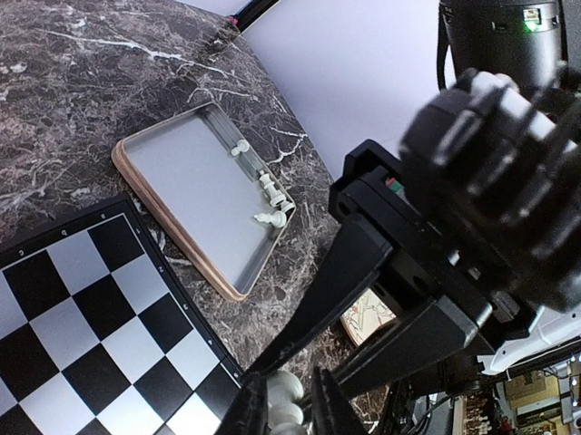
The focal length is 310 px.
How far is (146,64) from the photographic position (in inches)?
11.80

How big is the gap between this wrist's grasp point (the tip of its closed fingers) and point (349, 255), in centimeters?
4.8

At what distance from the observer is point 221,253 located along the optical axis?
27.8 cm

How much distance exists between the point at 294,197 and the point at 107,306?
300mm

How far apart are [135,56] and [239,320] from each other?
0.300 metres

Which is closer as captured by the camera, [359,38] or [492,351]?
[492,351]

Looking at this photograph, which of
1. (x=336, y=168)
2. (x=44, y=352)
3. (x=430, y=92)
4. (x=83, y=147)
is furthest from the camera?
(x=336, y=168)

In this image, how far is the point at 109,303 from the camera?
166 millimetres

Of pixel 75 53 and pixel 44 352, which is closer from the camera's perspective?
pixel 44 352

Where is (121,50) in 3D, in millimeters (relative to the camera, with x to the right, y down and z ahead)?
(-177, -185, 276)

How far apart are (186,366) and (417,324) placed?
15.8cm

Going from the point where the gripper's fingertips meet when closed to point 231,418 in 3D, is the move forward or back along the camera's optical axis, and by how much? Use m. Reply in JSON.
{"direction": "back", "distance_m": 0.027}

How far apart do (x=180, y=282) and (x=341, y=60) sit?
52.8 cm

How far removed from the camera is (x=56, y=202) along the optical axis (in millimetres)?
176

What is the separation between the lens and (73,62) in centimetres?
22.1

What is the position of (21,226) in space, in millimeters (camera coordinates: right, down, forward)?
(-166, 5, 150)

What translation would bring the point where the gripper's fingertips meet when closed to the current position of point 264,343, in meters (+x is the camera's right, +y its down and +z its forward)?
(-0.019, 0.060, 0.179)

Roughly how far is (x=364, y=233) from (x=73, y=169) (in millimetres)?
209

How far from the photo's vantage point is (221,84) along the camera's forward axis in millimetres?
401

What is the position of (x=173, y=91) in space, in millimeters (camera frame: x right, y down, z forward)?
(-123, -144, 319)

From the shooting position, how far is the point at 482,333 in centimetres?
9.9

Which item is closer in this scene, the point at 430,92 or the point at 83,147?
the point at 83,147

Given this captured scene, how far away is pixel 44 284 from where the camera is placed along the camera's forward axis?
137 millimetres

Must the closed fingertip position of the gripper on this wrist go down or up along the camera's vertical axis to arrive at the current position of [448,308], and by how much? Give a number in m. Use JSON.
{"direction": "up", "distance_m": 0.025}

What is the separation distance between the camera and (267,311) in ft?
0.961

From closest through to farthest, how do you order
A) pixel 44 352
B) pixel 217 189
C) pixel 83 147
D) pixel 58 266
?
1. pixel 44 352
2. pixel 58 266
3. pixel 83 147
4. pixel 217 189

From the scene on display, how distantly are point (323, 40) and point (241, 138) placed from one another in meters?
0.353
